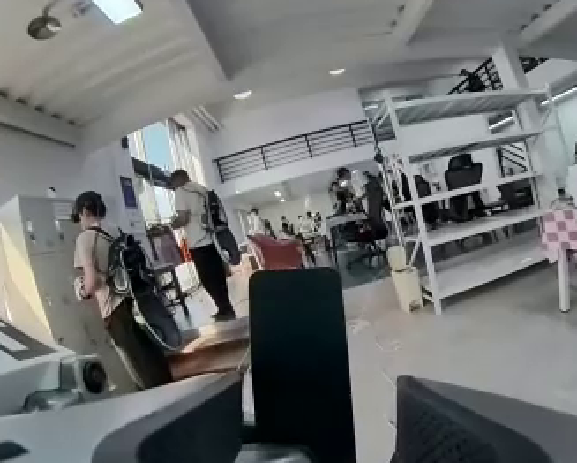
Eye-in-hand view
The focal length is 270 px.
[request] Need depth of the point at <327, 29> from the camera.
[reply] 2.307 m
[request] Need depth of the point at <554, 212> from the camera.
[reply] 1.214 m
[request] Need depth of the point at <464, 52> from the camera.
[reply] 2.428 m
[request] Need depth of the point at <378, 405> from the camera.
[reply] 1.215 m
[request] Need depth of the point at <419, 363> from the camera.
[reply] 1.451 m
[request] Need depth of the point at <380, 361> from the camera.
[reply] 1.623 m
